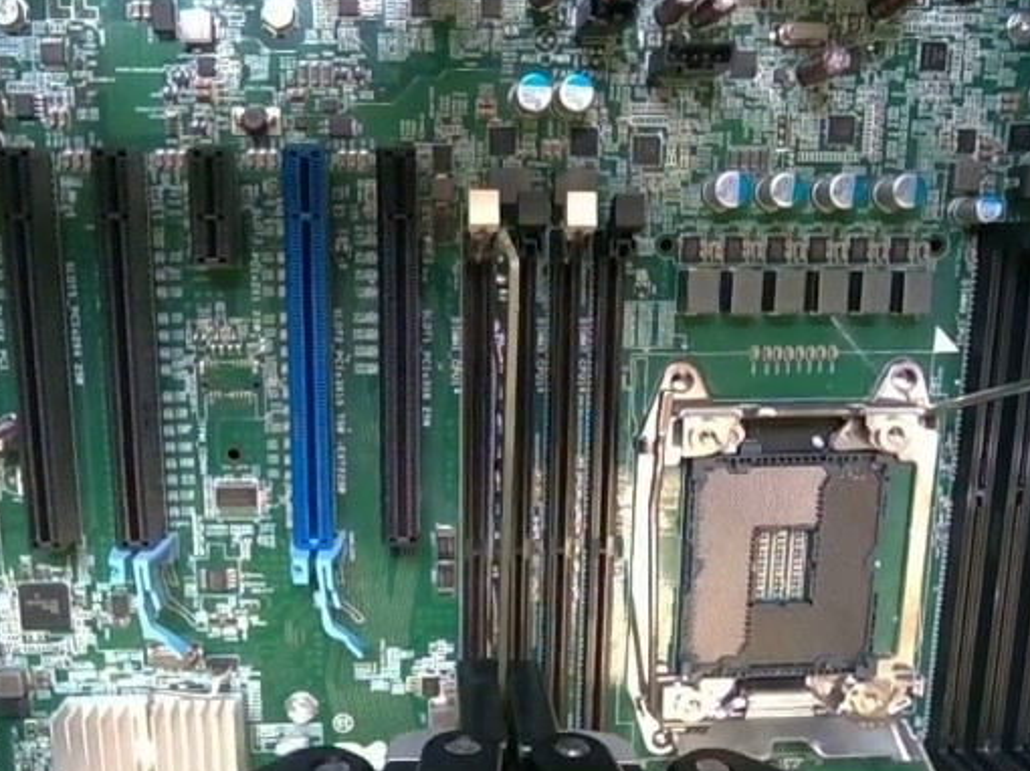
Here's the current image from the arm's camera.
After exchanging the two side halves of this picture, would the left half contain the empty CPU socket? yes
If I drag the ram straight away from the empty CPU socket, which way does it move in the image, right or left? left
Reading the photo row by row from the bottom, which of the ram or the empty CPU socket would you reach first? the empty CPU socket
